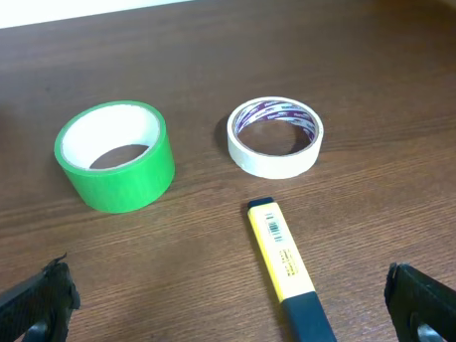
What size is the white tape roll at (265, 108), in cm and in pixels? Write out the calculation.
Real size ≈ 8.5 cm
Opposite edges: (228, 137), (322, 137)
Size in the image = 322 - 228 = 94 px
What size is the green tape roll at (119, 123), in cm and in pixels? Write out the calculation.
Real size ≈ 8.0 cm
Opposite edges: (63, 169), (169, 145)
Size in the image = √((169 - 63)² + (169 - 145)²) = 109 px
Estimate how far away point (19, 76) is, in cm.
41.6
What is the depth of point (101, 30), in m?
0.498
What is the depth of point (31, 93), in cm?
38.8
